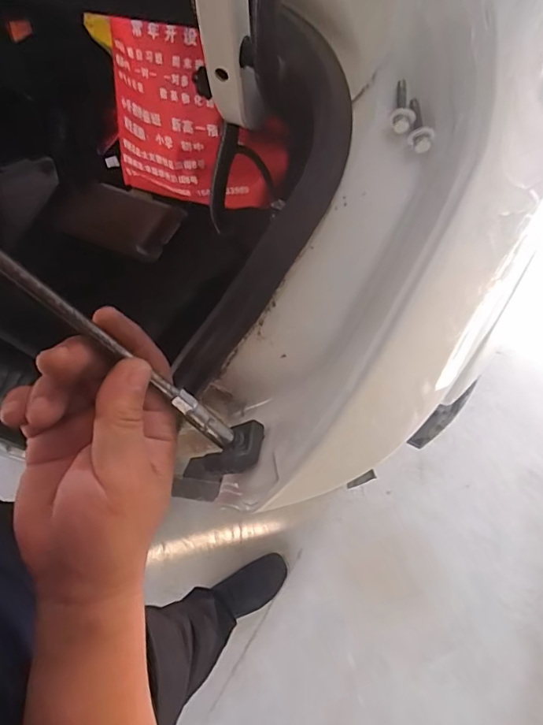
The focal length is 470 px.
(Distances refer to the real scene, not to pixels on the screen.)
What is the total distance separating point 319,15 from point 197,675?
1.06m

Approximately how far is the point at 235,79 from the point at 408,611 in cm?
135.9

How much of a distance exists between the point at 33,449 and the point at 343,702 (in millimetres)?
1275

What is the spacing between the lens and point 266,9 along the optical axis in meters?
0.24

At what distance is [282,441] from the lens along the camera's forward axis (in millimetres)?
293

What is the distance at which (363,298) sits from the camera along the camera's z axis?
305mm

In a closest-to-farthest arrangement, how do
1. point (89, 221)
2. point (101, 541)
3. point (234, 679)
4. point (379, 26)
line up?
point (101, 541) < point (379, 26) < point (89, 221) < point (234, 679)

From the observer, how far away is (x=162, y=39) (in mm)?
644

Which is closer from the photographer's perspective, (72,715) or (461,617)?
(72,715)

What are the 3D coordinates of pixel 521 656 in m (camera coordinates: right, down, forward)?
(0.635, 0.747, 1.189)

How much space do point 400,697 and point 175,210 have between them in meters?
1.28

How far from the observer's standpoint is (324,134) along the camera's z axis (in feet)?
0.93

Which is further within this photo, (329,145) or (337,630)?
(337,630)

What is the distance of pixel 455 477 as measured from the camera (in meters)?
1.31

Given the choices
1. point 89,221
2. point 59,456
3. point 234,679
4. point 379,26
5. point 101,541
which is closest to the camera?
point 101,541

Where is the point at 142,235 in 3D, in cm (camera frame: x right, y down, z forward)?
(-22.2, -21.8, 80.3)

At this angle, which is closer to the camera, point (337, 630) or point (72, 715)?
point (72, 715)

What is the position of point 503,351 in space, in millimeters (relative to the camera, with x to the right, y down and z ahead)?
(693, -34, 1400)

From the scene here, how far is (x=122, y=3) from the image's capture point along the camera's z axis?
31.0 cm

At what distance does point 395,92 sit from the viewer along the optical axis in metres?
0.32

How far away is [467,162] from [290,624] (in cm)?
126.6

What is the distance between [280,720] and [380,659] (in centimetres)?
29.5

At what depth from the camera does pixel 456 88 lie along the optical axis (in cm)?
30.2
